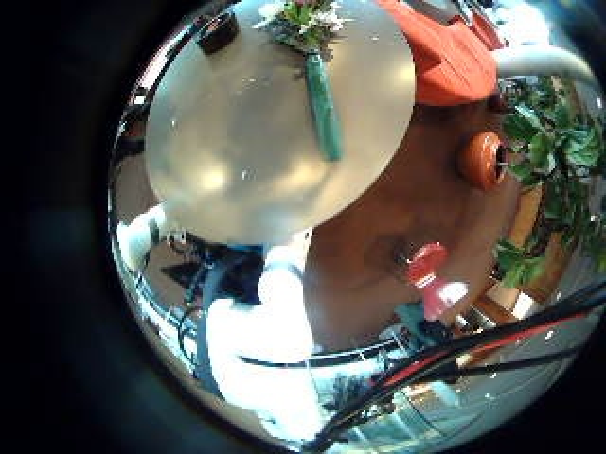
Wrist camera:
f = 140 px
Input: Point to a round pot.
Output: (483, 161)
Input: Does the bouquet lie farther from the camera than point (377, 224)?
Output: No.
